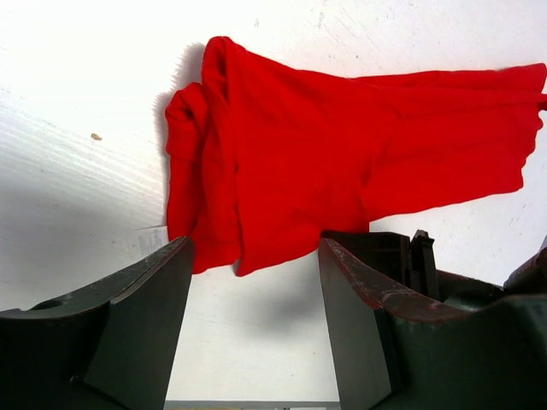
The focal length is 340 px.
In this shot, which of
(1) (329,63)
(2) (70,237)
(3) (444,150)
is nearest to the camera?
(2) (70,237)

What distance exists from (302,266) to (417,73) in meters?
0.25

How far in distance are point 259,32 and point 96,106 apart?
0.14m

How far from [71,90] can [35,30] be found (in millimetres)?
36

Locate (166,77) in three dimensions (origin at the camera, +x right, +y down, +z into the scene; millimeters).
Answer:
(-74, -96, 244)

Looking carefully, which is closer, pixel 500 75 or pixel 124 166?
pixel 124 166

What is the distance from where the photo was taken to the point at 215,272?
0.31 metres

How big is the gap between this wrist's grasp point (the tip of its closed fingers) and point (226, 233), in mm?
108

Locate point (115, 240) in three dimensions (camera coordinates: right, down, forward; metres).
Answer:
(-0.117, 0.025, 0.257)

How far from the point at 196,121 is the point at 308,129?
0.332ft

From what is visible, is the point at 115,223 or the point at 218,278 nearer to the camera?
the point at 115,223

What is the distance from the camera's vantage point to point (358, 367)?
0.279 ft

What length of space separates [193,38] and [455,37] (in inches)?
12.63

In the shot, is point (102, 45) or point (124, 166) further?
point (124, 166)

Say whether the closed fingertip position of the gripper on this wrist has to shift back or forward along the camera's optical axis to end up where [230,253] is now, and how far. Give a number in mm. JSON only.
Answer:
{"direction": "forward", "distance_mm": 121}

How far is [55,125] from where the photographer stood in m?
0.22

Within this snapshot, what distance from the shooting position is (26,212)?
223 mm

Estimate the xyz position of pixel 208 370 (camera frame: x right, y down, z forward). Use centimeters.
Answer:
(-6.0, 16.5, 33.9)

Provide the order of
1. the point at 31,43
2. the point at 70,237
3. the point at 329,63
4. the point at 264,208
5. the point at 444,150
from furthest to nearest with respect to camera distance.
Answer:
the point at 444,150 > the point at 329,63 > the point at 264,208 > the point at 70,237 > the point at 31,43

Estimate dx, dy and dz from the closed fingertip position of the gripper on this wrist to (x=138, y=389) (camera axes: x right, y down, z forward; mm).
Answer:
(-30, 32, -59)

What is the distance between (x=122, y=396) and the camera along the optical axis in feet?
0.27

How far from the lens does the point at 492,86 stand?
0.44 metres

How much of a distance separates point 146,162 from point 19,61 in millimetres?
96

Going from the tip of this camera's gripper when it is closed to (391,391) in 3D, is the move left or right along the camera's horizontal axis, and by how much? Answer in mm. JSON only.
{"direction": "right", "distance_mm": 31}

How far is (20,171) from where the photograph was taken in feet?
0.70

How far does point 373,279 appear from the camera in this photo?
9.6cm

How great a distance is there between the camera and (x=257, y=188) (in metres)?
0.28
